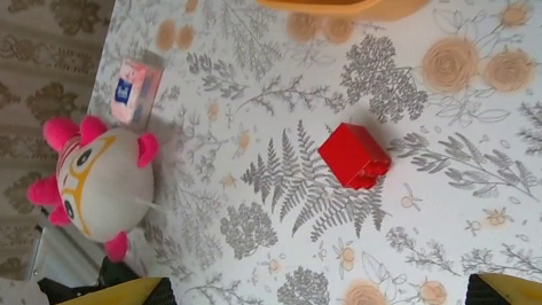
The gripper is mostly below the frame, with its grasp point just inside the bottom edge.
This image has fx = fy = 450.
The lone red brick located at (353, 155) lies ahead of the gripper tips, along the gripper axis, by 21.7 cm.
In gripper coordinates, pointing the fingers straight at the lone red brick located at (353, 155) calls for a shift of 2.8 cm right and 8.6 cm down.
